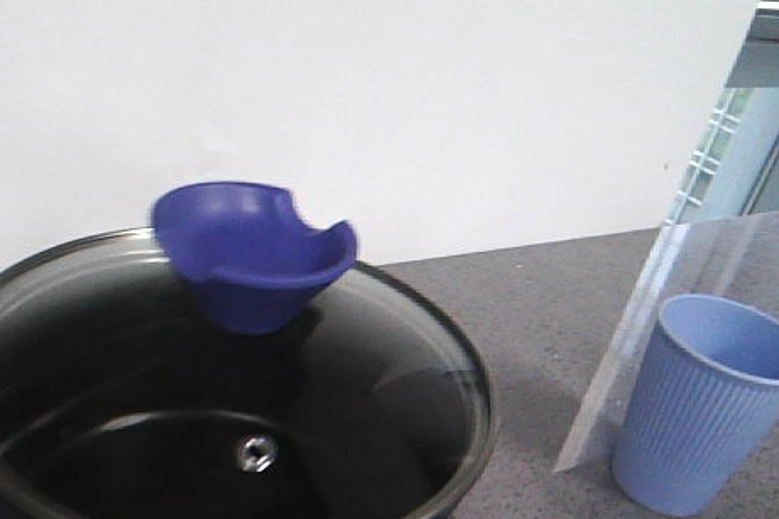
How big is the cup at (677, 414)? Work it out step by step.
Real span ≈ 11.8 cm
Endpoints: (620, 484), (761, 313)
Apparent span = √((761 − 620)² + (484 − 313)²) = 222 px
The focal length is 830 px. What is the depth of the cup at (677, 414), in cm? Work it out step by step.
Depth = focal length × real span / apparent span = 830 × 11.8 / 222 = 44.1 cm
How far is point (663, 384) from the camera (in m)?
0.432
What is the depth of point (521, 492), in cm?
45.2
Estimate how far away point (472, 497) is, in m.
0.442
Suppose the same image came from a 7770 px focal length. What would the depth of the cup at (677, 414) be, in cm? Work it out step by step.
Depth = focal length × real span / apparent span = 7770 × 11.8 / 222 = 413.0 cm
